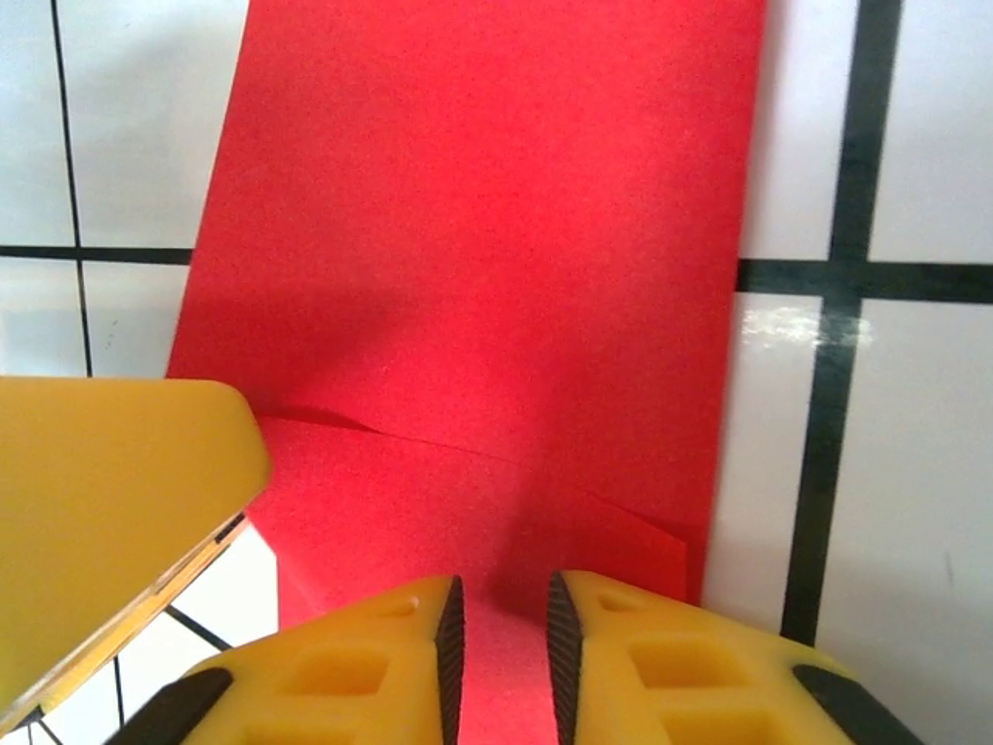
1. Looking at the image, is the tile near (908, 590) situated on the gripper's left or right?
Right.
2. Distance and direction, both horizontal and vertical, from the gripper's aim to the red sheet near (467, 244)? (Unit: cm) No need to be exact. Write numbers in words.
Left by one centimetre; up by five centimetres.
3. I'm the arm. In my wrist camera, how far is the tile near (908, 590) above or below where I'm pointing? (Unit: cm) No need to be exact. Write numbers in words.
Up by two centimetres.
